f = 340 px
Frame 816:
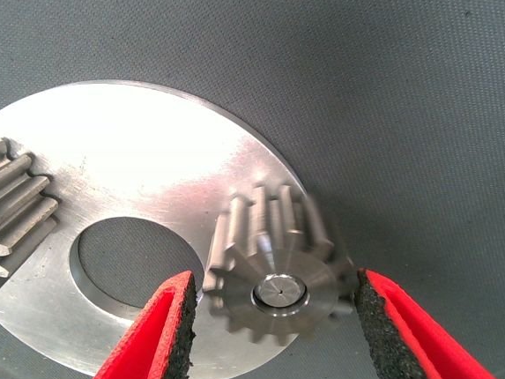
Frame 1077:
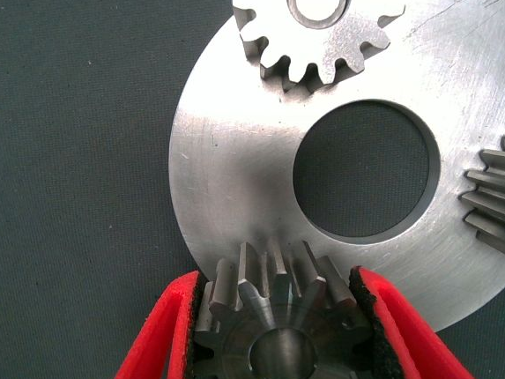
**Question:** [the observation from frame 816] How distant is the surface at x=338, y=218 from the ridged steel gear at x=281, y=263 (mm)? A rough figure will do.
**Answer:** The distance is about 45 millimeters.

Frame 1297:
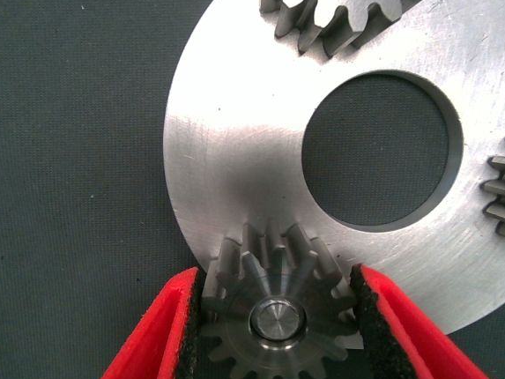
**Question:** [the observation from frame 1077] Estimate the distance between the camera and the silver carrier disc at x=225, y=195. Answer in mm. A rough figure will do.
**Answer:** Somewhere near 119 millimeters.

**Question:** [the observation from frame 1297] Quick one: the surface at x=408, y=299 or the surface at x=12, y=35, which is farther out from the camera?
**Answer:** I'd go with the surface at x=12, y=35.

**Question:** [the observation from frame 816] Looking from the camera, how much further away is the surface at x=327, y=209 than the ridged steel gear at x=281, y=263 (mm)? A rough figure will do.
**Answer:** About 36 millimeters.

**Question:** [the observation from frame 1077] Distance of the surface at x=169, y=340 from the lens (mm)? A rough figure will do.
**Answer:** 77 millimeters.

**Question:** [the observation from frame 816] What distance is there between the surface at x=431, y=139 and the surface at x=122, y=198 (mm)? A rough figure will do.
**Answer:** About 100 millimeters.

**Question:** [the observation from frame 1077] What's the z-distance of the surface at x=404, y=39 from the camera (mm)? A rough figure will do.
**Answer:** About 109 millimeters.

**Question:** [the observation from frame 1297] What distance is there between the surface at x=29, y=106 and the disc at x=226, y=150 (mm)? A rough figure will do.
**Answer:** 65 millimeters or so.

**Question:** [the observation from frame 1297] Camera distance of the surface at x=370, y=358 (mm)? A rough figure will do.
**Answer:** 80 millimeters or so.

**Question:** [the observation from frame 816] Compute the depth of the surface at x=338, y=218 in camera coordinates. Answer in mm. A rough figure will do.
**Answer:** The surface at x=338, y=218 sits about 120 millimeters away.

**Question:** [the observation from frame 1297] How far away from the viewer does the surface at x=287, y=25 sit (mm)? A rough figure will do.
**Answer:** Roughly 90 millimeters from the viewpoint.

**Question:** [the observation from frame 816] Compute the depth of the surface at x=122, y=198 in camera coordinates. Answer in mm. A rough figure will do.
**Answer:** About 110 millimeters from the camera.

